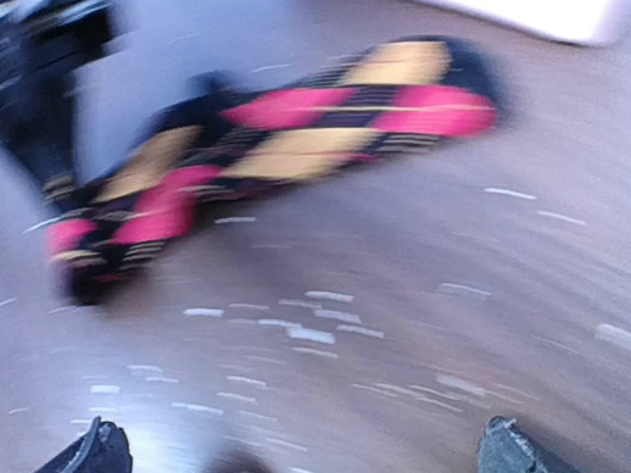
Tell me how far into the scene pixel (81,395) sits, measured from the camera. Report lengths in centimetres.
13.3 cm.
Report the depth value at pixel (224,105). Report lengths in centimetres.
19.0 cm or so.
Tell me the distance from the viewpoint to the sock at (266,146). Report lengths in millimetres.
It's 176 mm away.
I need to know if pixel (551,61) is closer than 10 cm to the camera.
No
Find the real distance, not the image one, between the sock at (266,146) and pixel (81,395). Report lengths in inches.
roughly 5.1 in
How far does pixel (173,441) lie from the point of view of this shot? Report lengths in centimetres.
I'd say 11.7 cm.
